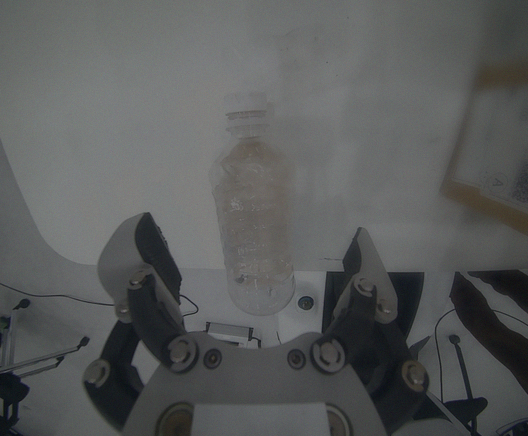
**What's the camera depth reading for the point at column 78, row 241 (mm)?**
234

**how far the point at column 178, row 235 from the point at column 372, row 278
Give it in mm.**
194

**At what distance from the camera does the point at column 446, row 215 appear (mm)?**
197

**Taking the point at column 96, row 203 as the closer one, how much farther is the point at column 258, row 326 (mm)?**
931

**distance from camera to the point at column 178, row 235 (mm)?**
223

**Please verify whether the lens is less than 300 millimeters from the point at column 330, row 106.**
yes

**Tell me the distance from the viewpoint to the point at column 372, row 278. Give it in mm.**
93

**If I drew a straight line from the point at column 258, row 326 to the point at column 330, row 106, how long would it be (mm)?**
1220

